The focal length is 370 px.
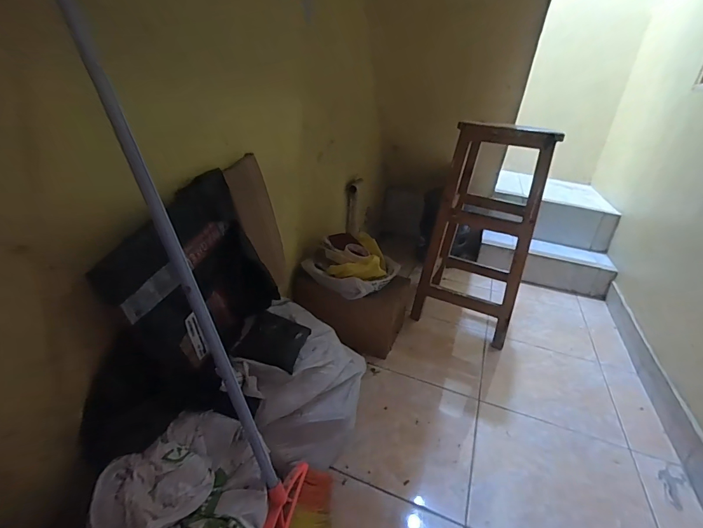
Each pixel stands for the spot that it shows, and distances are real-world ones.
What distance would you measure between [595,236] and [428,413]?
153.4 centimetres

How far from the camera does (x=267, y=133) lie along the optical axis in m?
1.005

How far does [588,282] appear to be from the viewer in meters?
1.824

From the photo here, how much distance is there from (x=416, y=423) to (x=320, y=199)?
935 millimetres

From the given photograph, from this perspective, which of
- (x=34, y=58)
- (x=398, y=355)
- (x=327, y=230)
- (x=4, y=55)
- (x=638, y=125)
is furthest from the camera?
(x=638, y=125)

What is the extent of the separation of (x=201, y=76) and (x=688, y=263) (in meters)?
1.524

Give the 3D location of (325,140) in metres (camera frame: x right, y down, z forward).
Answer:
(-0.090, -0.420, 1.256)

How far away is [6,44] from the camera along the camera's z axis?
0.451m

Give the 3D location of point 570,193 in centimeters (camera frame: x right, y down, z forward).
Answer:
(143.3, -46.0, 241.9)

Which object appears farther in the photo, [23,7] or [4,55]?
[23,7]

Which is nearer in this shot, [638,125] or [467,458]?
[467,458]

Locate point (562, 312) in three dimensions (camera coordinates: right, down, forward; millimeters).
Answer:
(972, 221, 1706)

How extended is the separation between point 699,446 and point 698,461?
35mm

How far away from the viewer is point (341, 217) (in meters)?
1.681

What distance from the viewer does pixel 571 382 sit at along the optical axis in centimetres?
124.7

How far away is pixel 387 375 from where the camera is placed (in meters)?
1.201

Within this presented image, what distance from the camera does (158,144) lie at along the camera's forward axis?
672 mm

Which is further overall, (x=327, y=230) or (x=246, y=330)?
(x=327, y=230)

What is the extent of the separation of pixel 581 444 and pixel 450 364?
41.0 cm

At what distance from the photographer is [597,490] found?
89.0cm

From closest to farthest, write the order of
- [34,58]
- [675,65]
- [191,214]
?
[34,58] < [191,214] < [675,65]

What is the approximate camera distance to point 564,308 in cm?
173.5

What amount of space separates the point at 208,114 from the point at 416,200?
1.485 meters
